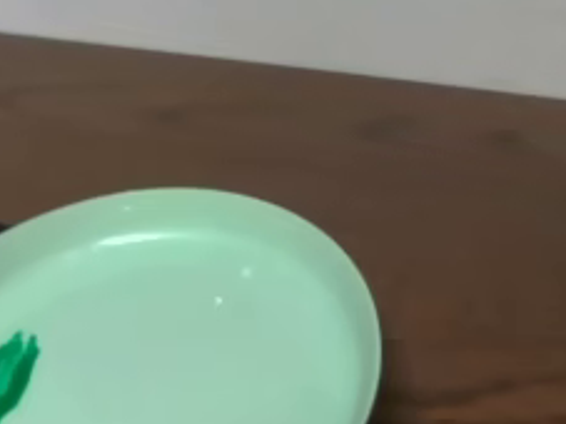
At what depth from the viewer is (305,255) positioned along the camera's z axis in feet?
1.058

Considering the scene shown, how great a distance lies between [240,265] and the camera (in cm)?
33.8

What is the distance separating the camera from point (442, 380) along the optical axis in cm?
33.6

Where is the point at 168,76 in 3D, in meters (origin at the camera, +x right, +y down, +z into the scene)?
(-0.077, -0.093, 0.564)

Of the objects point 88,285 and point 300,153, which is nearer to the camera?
point 88,285

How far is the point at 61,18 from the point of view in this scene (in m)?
0.610

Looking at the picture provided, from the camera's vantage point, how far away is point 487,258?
0.407 meters

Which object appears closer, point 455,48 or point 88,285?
point 88,285

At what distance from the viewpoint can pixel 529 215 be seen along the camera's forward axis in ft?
1.441

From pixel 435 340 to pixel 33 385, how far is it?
0.541 ft

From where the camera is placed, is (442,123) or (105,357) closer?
(105,357)

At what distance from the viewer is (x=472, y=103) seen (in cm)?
55.2

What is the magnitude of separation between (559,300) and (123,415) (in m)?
0.209

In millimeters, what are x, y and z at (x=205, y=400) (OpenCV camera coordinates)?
(-27, 68, 299)

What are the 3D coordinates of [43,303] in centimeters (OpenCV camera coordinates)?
(-9.4, 3.6, 33.4)

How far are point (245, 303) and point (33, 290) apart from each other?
85mm

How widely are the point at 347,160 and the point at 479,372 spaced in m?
0.177

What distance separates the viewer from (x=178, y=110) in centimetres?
52.0

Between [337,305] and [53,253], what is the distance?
123 mm

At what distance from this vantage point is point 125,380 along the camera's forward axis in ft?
1.017

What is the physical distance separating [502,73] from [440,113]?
0.216ft
